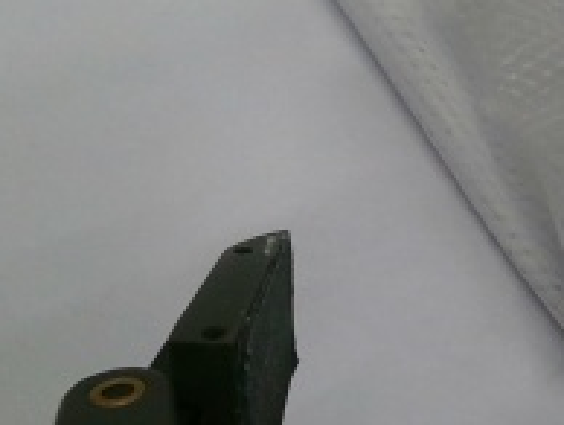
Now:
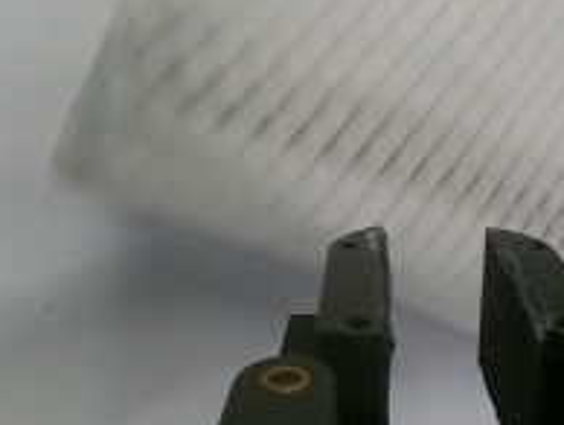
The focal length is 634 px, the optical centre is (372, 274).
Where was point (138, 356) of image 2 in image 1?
out of view
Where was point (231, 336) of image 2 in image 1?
out of view
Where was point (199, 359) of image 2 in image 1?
out of view
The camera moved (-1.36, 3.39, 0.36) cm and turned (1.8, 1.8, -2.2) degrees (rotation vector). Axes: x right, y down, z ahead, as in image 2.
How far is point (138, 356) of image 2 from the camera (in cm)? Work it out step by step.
In image 1: out of view, so can't triangulate
Estimated depth ≈ 14.1 cm
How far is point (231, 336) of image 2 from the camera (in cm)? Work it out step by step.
In image 1: out of view, so can't triangulate
Estimated depth ≈ 15.2 cm
